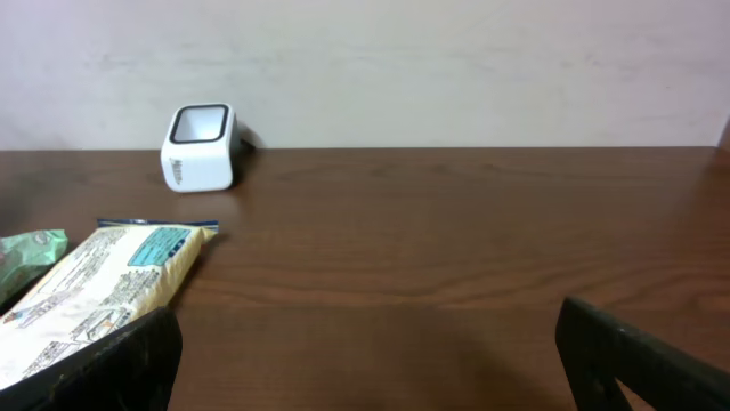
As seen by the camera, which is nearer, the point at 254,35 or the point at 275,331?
the point at 275,331

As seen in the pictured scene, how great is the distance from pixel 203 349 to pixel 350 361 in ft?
0.383

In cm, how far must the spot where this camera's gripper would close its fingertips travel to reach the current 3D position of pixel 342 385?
19.0

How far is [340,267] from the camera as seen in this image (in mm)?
367

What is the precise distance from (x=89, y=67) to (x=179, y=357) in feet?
2.138

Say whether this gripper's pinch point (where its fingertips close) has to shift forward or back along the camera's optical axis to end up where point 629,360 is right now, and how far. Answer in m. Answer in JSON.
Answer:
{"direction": "back", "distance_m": 0.026}

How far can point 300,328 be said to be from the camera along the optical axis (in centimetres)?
30.4

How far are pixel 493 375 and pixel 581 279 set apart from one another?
144mm

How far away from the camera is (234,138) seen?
52.3 cm

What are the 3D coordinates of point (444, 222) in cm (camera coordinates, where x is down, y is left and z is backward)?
(2.1, -9.5, -42.7)

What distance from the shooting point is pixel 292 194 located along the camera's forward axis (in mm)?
493

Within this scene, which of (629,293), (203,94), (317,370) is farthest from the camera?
(203,94)

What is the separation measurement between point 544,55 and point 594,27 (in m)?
0.071

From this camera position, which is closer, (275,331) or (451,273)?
(275,331)

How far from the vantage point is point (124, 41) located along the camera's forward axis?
0.542 metres

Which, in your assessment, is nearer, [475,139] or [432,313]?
[432,313]

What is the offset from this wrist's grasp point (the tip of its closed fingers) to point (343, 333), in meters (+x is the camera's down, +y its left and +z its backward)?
(0.070, 0.014, -0.202)

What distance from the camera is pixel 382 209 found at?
1.486 ft

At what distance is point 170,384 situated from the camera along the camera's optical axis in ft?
0.285

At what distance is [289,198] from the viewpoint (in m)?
0.485

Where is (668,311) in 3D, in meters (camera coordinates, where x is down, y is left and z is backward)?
(0.089, -0.256, -0.305)

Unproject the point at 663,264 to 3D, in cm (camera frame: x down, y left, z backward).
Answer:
(5.8, -29.2, -35.4)

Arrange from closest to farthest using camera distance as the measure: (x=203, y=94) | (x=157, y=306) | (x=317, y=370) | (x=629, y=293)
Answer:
(x=317, y=370) < (x=157, y=306) < (x=629, y=293) < (x=203, y=94)

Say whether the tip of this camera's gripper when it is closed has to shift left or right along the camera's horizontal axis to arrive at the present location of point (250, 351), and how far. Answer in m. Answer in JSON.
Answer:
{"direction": "left", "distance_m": 0.086}

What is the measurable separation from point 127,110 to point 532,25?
0.631 meters

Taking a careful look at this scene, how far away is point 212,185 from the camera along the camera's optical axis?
500 mm

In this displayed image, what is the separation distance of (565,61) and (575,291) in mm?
368
